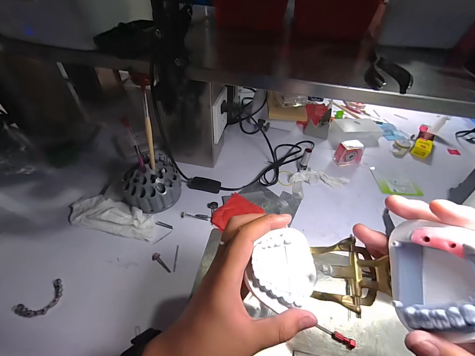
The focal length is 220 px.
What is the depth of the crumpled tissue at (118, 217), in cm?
40.8
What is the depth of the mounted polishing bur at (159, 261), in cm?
35.3
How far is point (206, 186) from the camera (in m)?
0.460
